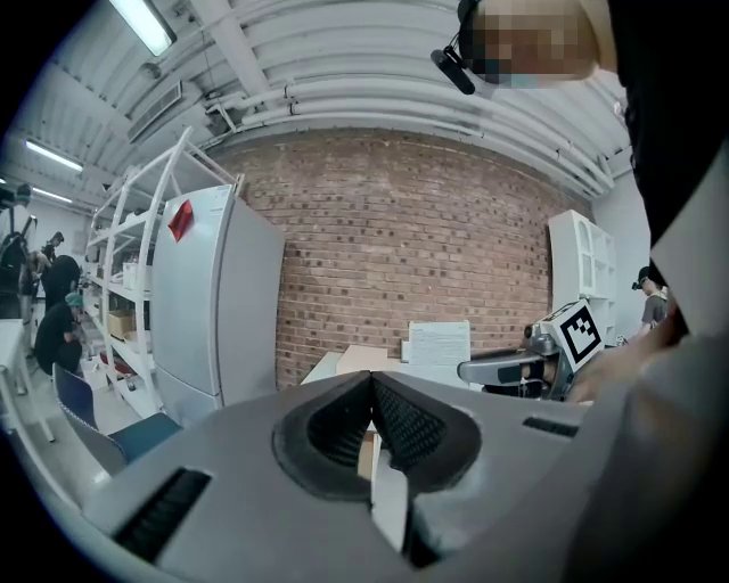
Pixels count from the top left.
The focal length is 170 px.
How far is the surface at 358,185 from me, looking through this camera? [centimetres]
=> about 109.4 centimetres
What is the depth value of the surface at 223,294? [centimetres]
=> about 56.7 centimetres
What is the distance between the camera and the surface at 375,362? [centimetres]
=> about 86.3 centimetres
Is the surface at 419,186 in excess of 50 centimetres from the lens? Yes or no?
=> yes
